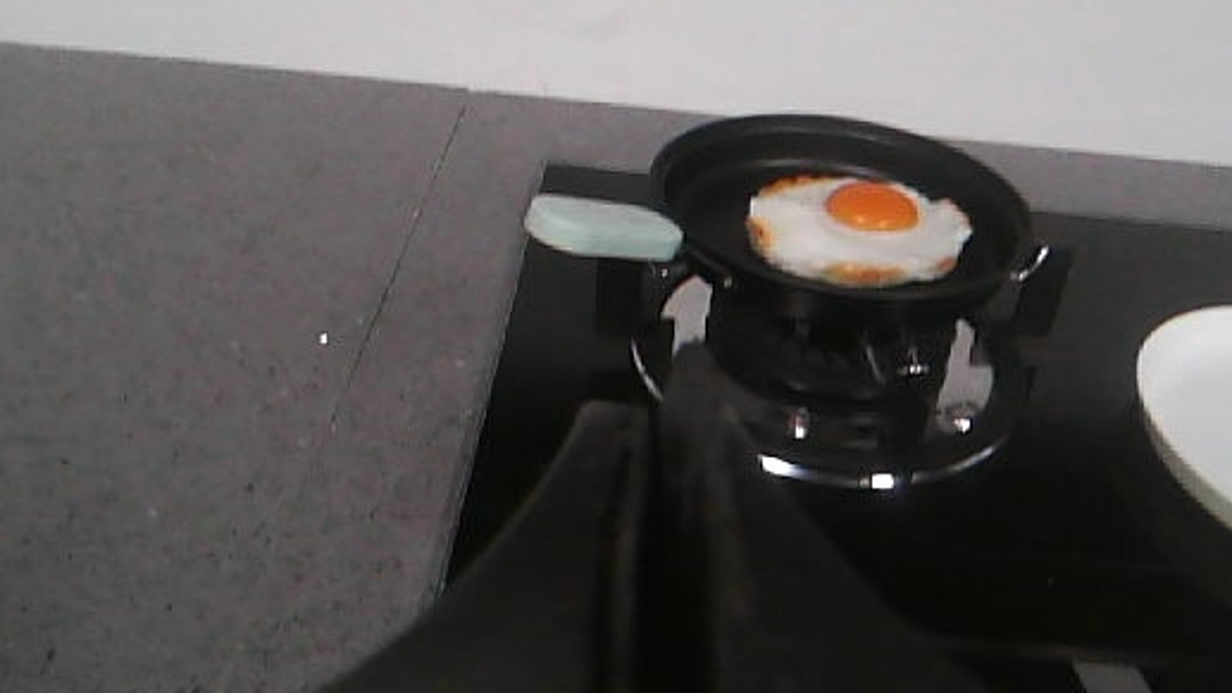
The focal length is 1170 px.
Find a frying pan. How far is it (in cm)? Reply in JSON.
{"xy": [718, 165], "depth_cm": 54.9}
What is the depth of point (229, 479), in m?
0.447
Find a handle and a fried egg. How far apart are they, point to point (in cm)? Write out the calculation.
Handle: at (589, 227), depth ≈ 40.3 cm
Fried egg: at (828, 227), depth ≈ 50.0 cm
Difference in the image plane ≈ 9.6 cm
Depth difference = 50.0 - 40.3 = 9.7 cm
Straight-line distance = sqrt(difference in the image plane^2 + depth difference^2) = sqrt(9.6^2 + 9.7^2) = 13.6 cm
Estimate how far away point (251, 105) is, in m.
0.720
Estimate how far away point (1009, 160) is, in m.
0.760
